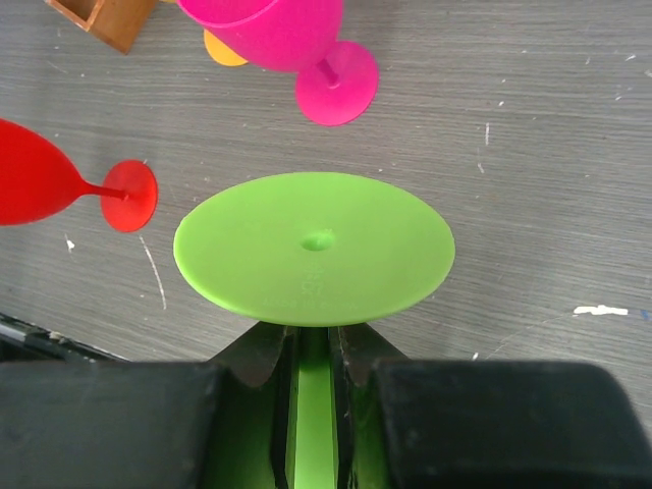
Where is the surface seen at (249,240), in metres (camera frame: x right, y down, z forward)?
(-0.019, -0.002, 0.107)

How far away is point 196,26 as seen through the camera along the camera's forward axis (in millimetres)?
393

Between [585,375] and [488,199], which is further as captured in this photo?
[488,199]

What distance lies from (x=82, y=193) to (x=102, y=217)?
8.9cm

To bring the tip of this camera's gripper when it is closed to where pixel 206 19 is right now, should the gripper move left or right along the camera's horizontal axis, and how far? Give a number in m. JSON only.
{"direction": "left", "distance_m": 0.059}

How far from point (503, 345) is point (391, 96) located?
0.215 metres

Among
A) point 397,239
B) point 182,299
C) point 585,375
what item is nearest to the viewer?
point 585,375

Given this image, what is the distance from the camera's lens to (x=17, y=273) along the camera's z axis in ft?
1.506

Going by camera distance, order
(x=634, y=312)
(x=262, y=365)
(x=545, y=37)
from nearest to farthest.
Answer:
(x=262, y=365) → (x=634, y=312) → (x=545, y=37)

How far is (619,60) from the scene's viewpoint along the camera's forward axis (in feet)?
0.915

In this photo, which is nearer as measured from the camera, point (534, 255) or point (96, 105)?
point (534, 255)

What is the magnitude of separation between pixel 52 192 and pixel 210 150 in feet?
0.450

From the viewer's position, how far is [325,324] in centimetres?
8.4

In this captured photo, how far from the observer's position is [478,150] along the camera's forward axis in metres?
0.306

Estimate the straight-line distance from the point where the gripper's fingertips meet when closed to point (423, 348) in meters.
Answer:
0.193

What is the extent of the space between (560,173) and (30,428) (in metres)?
0.331

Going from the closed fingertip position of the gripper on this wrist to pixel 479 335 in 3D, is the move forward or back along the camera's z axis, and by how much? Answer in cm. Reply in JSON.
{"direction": "forward", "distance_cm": 15.1}

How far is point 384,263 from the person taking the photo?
101 millimetres

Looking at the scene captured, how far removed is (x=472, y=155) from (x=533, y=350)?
0.499 ft

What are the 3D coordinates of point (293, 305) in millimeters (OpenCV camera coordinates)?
(-6, 12, 88)

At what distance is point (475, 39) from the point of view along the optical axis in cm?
31.0

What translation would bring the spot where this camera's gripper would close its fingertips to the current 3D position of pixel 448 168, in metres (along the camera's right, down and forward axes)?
(0.102, -0.081, 0.163)

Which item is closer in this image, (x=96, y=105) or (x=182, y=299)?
(x=182, y=299)

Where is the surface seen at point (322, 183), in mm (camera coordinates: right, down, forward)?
(1, -21, 132)

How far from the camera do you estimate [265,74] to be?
1.203 feet

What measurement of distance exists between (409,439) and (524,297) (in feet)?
0.976

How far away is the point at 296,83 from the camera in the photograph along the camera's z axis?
35.4cm
